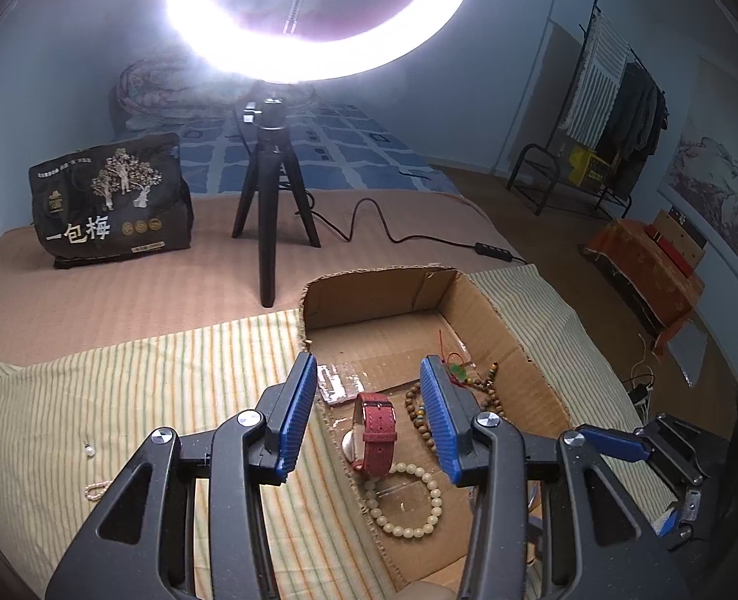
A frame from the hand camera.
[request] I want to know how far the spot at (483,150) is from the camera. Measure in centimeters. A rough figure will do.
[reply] 175 cm
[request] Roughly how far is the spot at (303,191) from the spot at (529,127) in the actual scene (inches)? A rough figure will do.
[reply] 84 in
